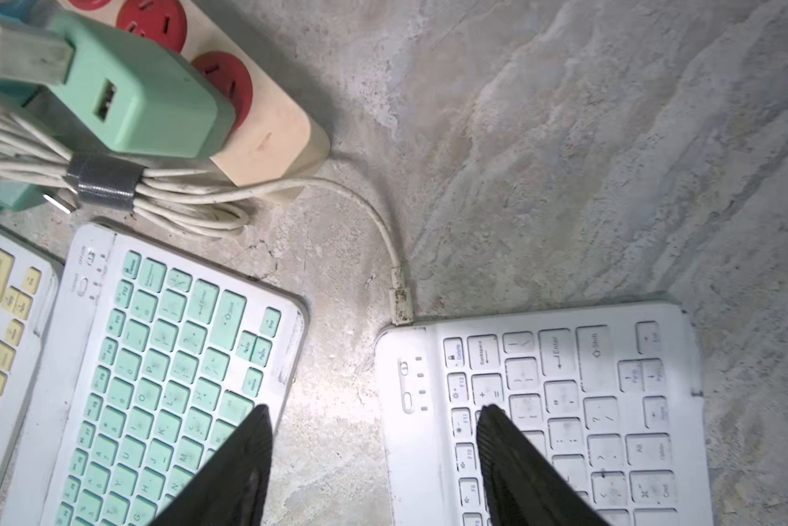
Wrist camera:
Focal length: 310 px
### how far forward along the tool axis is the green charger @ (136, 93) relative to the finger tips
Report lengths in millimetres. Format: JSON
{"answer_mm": 44}

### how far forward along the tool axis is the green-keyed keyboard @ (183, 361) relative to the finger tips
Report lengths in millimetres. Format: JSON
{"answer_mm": 70}

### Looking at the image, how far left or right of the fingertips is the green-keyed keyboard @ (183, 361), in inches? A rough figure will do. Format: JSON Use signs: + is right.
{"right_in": -4}

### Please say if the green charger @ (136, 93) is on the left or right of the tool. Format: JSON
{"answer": "left"}

